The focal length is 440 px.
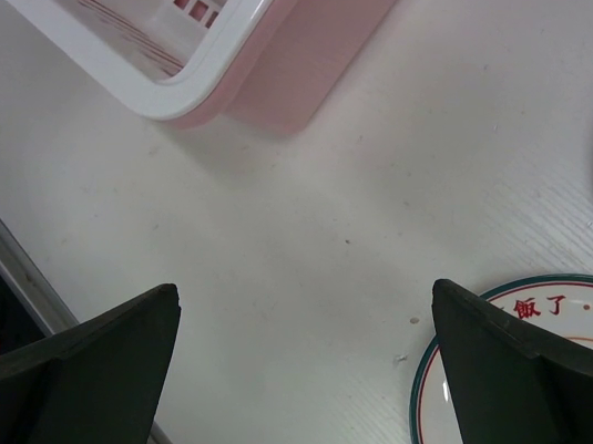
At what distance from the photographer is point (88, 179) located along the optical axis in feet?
1.328

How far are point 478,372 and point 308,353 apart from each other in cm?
21.9

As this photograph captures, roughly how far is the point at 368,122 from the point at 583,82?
0.136 m

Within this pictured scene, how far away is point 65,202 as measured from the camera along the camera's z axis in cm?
41.3

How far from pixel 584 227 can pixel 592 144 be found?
5.1cm

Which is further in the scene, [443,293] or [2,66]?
[2,66]

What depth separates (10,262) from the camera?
16.86 inches

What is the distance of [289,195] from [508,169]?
151 millimetres

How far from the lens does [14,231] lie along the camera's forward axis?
0.434 meters

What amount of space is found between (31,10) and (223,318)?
0.226 m

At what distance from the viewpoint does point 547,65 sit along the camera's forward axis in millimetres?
269

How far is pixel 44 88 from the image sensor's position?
0.436m

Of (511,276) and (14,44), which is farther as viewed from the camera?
(14,44)

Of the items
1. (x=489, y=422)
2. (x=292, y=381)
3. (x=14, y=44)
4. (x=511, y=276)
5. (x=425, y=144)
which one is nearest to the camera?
(x=489, y=422)

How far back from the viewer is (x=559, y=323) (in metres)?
0.248

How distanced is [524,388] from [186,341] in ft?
1.011

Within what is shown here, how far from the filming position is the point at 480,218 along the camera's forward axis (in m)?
0.276

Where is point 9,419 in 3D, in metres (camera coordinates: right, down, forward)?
(-0.045, 0.031, 0.070)

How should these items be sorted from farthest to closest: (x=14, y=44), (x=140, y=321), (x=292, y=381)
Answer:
(x=14, y=44), (x=292, y=381), (x=140, y=321)

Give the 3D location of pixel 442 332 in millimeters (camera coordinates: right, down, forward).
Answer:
(46, 35, 133)

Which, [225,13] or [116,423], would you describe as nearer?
[116,423]

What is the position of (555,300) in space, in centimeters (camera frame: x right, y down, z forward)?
(15.3, 4.6, 24.7)

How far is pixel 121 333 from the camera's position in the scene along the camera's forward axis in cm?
10.8
